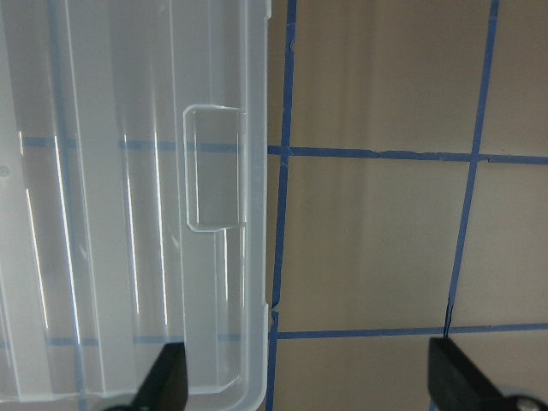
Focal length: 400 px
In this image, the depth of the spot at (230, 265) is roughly 484 millimeters.
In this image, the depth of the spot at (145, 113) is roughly 431 millimeters.
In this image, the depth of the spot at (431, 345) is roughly 143 millimeters.
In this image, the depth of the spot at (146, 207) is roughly 456 millimeters.
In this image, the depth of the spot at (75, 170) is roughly 435 millimeters.
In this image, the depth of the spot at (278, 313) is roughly 511 millimeters.
